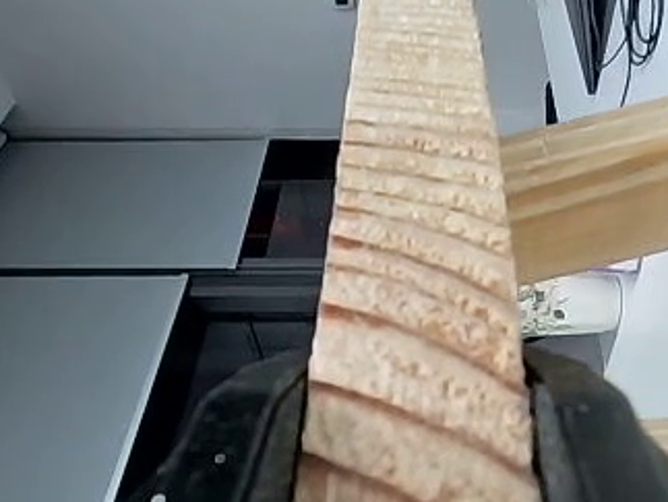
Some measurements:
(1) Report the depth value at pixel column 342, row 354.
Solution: approximately 7.9 centimetres
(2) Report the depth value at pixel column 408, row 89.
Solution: approximately 12.5 centimetres
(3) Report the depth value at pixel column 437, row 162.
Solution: approximately 10.8 centimetres
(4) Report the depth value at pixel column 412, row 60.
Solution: approximately 13.2 centimetres
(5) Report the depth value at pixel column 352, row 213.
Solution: approximately 10.1 centimetres
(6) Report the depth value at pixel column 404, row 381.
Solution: approximately 7.5 centimetres
